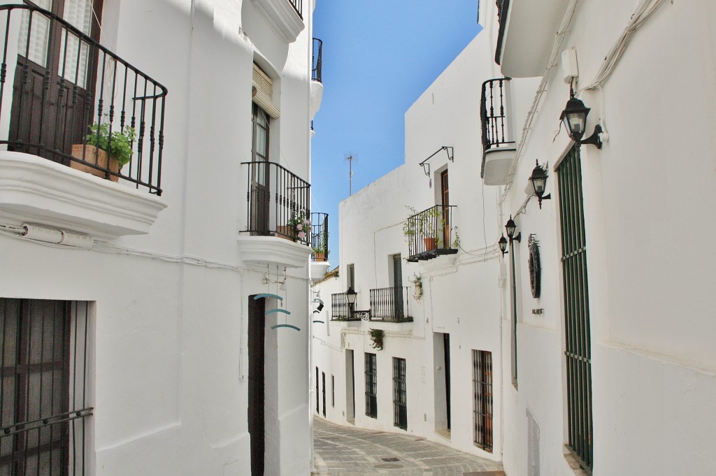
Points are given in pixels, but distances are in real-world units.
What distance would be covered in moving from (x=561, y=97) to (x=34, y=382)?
14.3 ft

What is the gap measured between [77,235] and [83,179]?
566mm

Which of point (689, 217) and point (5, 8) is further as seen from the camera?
point (5, 8)

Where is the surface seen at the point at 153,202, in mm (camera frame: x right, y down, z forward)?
(-1521, -265, 4305)

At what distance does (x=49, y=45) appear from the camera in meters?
3.60

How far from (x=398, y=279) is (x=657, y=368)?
13.4 meters

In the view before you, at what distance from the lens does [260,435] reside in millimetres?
7539

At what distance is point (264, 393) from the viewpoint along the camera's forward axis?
7648 mm

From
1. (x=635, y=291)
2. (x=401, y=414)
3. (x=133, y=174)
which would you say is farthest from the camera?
(x=401, y=414)

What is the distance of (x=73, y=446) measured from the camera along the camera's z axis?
13.6 ft

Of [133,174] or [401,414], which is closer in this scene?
[133,174]

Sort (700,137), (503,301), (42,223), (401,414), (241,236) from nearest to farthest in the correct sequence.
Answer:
(700,137) < (42,223) < (241,236) < (503,301) < (401,414)

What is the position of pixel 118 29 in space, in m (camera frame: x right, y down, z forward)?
(-1.97, -1.72, 4.75)

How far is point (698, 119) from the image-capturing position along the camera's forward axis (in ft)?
6.84

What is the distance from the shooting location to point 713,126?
1.96m

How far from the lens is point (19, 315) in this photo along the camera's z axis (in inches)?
148

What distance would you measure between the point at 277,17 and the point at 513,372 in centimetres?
607

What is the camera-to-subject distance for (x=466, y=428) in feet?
36.6

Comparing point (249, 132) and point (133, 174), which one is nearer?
point (133, 174)

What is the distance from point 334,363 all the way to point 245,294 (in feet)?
41.4

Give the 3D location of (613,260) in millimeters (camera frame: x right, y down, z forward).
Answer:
(1418, 124, 3213)

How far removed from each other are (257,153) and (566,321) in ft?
15.3

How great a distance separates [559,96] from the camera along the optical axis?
4.66 metres
